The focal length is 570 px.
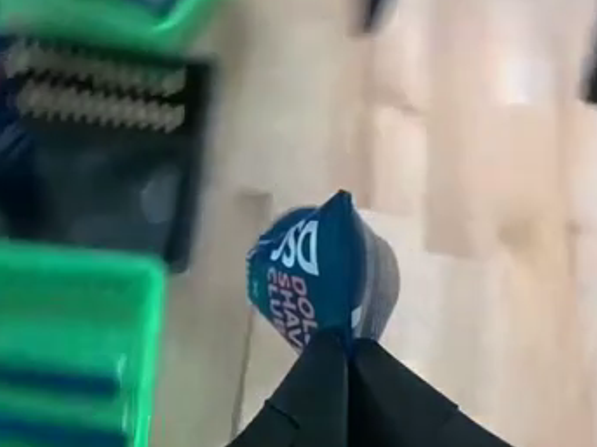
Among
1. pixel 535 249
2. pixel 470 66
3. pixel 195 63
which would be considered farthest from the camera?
pixel 470 66

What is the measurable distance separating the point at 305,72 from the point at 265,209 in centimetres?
9.9

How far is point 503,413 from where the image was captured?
275 millimetres

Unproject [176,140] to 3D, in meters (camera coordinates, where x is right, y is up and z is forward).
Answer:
(-0.066, 0.045, 0.308)

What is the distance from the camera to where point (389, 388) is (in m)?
0.080

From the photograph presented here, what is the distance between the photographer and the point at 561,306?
307mm

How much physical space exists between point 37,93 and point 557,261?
11.67 inches

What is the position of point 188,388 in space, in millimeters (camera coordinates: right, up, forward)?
(-51, -76, 255)

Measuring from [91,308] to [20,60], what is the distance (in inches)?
5.04

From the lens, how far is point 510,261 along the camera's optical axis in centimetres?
31.5

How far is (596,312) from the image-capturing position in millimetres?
310

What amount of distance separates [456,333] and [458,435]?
0.773ft

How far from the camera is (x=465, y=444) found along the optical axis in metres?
0.063

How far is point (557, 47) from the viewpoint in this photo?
398 millimetres

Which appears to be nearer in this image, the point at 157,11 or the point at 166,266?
the point at 166,266

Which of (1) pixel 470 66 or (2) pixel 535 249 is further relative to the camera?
(1) pixel 470 66

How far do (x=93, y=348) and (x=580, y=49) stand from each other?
0.372 meters

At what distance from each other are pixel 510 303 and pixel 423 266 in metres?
0.051

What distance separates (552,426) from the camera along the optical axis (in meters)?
0.276

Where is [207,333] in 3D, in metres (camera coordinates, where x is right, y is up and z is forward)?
(-0.044, -0.053, 0.268)

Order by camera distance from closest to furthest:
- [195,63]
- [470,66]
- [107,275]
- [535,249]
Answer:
[107,275]
[195,63]
[535,249]
[470,66]

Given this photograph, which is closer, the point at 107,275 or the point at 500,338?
the point at 107,275

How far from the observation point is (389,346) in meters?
0.281
